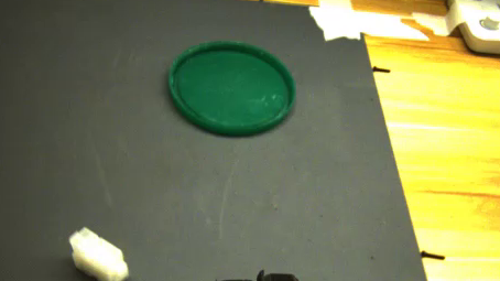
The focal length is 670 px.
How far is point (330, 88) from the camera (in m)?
0.431
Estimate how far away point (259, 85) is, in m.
0.423
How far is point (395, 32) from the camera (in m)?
0.469
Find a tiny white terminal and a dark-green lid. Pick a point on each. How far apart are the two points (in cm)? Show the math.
Tiny white terminal: pixel (97, 260), depth ~ 30.4 cm
Dark-green lid: pixel (231, 87), depth ~ 42.1 cm
Difference across the image ~ 11.8 cm
Depth difference = 42.1 - 30.4 = 11.7 cm
Distance = sqrt(difference across the image**2 + depth difference**2) = sqrt(11.8**2 + 11.7**2) = 16.6 cm
